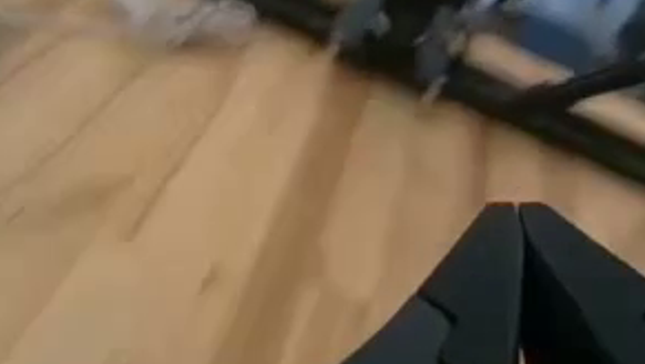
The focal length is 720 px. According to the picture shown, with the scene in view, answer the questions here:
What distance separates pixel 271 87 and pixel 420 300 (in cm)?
58.2

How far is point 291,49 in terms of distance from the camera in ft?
2.292

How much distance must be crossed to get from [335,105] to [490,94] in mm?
177

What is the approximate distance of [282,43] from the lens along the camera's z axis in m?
0.704

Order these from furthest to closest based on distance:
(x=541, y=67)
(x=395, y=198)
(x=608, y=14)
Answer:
(x=608, y=14), (x=541, y=67), (x=395, y=198)

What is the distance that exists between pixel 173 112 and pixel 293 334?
209 mm

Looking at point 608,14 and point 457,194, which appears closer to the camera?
point 457,194

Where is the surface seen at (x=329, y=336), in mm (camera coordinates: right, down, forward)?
(6, 97, 472)

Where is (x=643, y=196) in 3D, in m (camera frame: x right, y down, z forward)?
(0.339, 0.017, 0.721)

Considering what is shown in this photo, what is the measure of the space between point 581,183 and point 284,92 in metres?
0.310

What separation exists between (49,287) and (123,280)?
0.038m

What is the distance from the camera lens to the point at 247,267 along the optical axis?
19.39 inches

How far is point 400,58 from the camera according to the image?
718mm

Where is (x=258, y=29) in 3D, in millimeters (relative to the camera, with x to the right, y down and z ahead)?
(-60, -147, 705)

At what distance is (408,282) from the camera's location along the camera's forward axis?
0.527m

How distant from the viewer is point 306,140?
606 mm

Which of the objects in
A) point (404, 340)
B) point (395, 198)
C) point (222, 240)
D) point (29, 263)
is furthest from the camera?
point (395, 198)

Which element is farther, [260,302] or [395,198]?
[395,198]

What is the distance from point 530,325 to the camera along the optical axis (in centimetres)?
8.9

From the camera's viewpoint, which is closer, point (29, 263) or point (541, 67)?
point (29, 263)

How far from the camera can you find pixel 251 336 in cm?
45.6

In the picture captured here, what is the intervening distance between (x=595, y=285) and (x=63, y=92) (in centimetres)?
53.3

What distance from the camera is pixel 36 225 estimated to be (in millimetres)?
466
